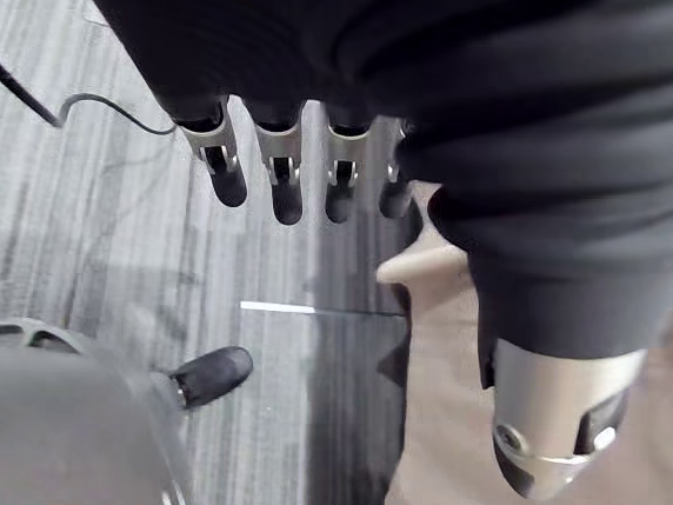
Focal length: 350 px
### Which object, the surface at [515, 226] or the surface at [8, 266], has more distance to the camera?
That would be the surface at [8, 266].

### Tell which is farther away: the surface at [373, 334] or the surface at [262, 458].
The surface at [373, 334], I'd say.

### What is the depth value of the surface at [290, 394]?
That's 62.1 cm.

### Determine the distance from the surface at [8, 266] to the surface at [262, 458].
Roughly 48.8 cm.

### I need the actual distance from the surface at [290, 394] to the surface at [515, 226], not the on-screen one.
About 62.9 cm.

